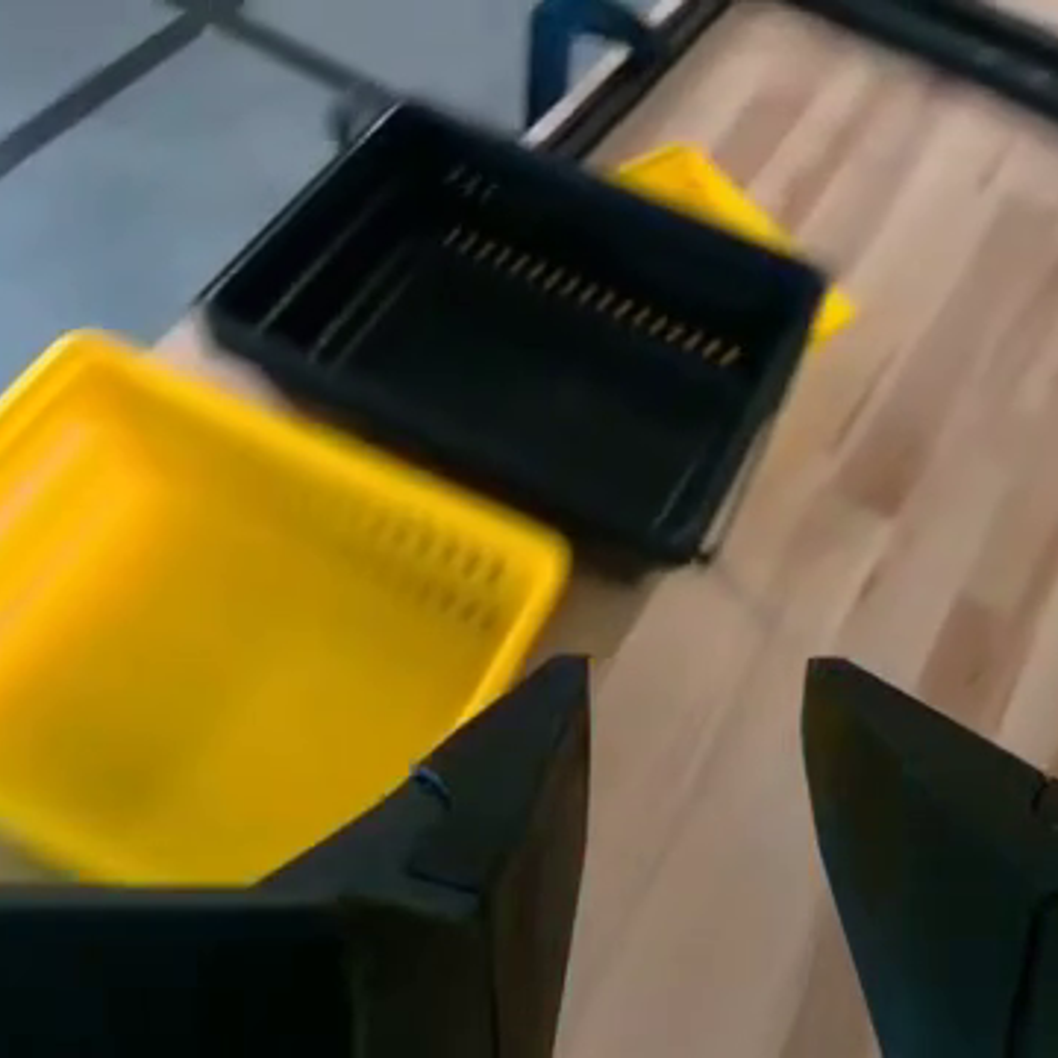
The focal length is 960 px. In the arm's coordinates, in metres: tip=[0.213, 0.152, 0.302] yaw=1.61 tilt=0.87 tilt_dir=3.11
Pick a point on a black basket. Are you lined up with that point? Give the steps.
Black basket: pixel (518, 327)
Where the gripper would land if lowered vertically: (588, 978)
Gap right in the image ≈ -0.037 m
Gap up in the image ≈ 0.202 m
Image right, in the arm's axes = (cos(yaw), sin(yaw)) = (cos(1.61), sin(1.61)) = (-0.039, 0.999)
Image up, in the arm's axes = (-sin(yaw), cos(yaw)) = (-0.999, -0.039)
Move = gap right × image right + gap up × image up = -0.037 × (-0.039, 0.999) + 0.202 × (-0.999, -0.039) = (-0.200, -0.045) m
Goal = tip + move = (0.213, 0.152) + (-0.200, -0.045) = (0.013, 0.107) m
Distance to move = √((-0.200)² + (-0.045)²) = 0.205 m
Lined up (within 0.02 m)? 0.205 ≥ 0.02, so no
